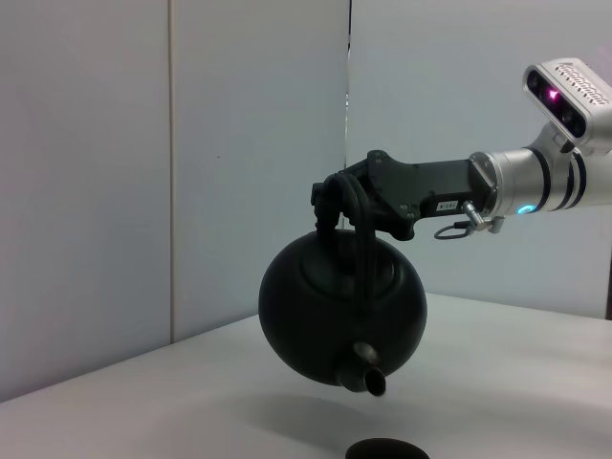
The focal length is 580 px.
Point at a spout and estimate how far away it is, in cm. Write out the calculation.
Location: (368, 378)
Edges: (359, 391), (363, 366)
Size in the image = √((363 − 359)² + (391 − 366)²) = 25 px
Actual size ≈ 1.6 cm
Distance = focal length × actual size ÷ size in the image = 580 × 1.6 ÷ 25 = 37.1 cm
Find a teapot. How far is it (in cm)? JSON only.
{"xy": [339, 306], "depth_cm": 39.1}
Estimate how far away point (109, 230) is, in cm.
57.6
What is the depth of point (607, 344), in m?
0.676
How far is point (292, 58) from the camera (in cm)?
81.4
